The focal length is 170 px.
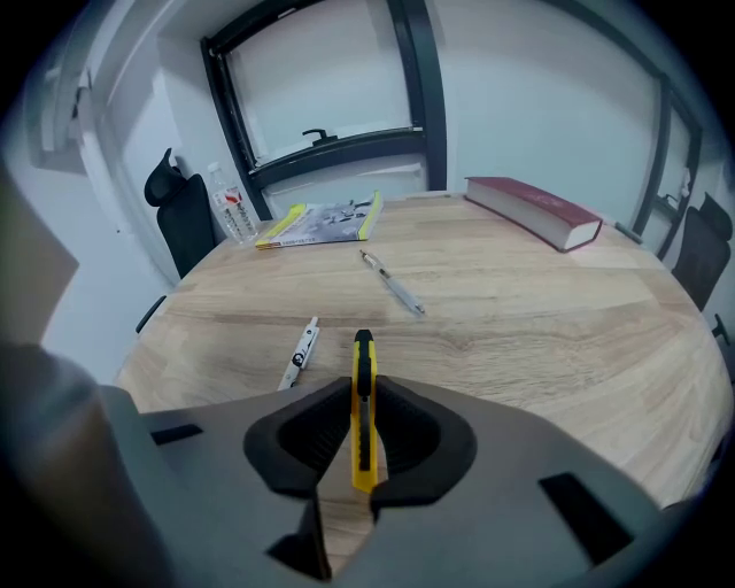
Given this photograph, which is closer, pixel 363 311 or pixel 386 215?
pixel 363 311

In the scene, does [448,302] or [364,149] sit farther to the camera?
[364,149]

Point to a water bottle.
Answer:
[231,203]

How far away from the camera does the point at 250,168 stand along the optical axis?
0.697 m

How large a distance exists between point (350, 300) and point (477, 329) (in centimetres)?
13.0

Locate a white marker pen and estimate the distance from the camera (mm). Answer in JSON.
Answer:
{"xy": [300, 348], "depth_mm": 146}

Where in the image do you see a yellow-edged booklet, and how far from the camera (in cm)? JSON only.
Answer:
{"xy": [324, 222], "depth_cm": 35.0}

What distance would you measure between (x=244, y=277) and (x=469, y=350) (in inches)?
13.94

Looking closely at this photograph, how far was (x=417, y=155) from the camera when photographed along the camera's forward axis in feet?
2.029

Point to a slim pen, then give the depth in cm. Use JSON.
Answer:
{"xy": [393, 284], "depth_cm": 19.3}

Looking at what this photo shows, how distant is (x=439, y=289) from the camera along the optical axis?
17.7cm

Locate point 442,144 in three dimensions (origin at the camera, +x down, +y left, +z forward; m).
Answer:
(-0.574, -0.307, 0.514)

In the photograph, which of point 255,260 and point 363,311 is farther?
point 255,260

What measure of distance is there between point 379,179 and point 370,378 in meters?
0.868

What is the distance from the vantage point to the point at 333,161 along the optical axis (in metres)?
0.669

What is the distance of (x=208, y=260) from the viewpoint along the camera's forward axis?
42.0 cm

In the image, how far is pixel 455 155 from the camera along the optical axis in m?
0.579

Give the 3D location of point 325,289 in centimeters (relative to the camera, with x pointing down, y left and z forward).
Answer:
(-0.2, 4.7, 21.1)

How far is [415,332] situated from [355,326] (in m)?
0.056

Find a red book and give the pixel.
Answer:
[534, 213]

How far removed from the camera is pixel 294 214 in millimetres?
441

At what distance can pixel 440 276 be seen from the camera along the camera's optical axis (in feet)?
0.629

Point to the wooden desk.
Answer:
(540, 311)
